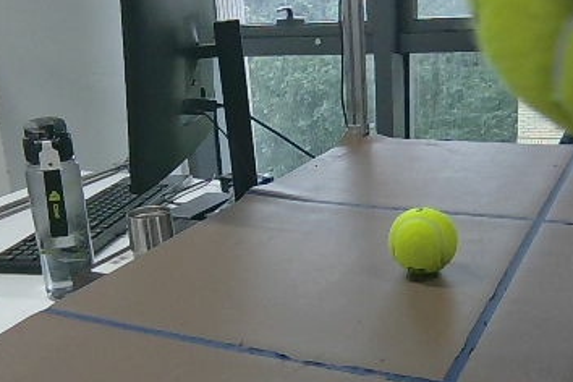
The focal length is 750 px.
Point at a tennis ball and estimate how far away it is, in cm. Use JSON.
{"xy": [423, 237], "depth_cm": 72.8}
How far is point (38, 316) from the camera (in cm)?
71.8
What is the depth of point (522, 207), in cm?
95.1
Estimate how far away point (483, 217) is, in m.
0.919
